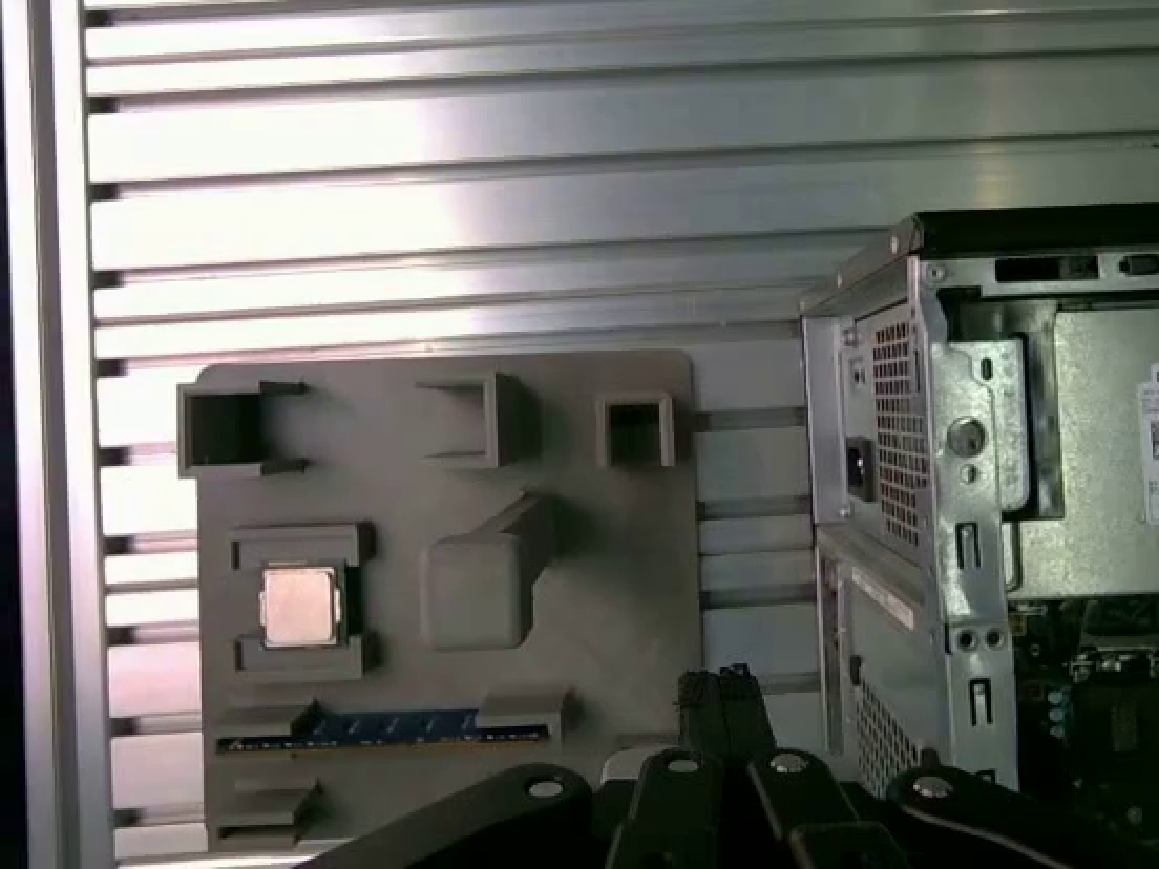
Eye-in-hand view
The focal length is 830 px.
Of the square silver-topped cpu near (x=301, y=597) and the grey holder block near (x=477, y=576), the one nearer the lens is the grey holder block.
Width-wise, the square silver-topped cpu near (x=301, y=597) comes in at 3.3 centimeters.
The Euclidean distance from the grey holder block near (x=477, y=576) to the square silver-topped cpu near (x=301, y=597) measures 16.5 centimeters.
